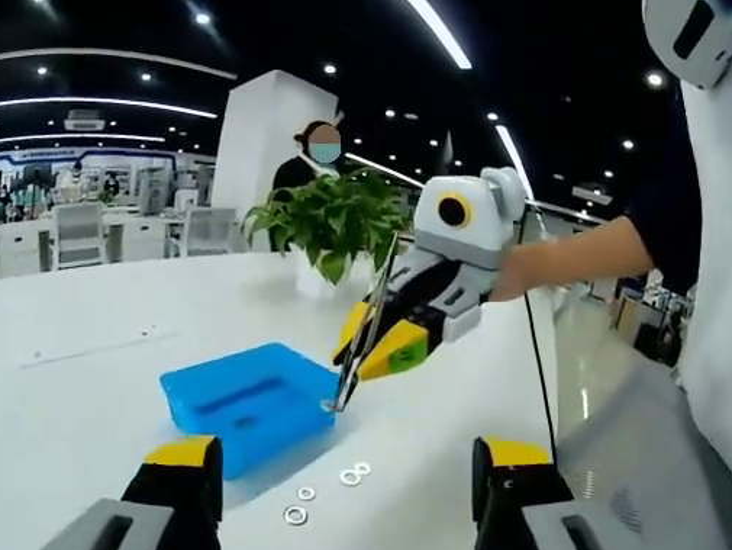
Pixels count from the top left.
estimated depth of the surface at x=392, y=492 = 0.2 m
closest between the surface at x=277, y=158 and the surface at x=164, y=158 = the surface at x=277, y=158
dist the surface at x=399, y=428 to the surface at x=236, y=141 = 3.8 m
closest to lens, the surface at x=399, y=428 or the surface at x=584, y=202 = the surface at x=399, y=428
the surface at x=132, y=433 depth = 0.2 m
true distance the surface at x=584, y=202 to the surface at x=392, y=492 = 6.5 m
viewer distance to the surface at x=236, y=141 = 3.2 m
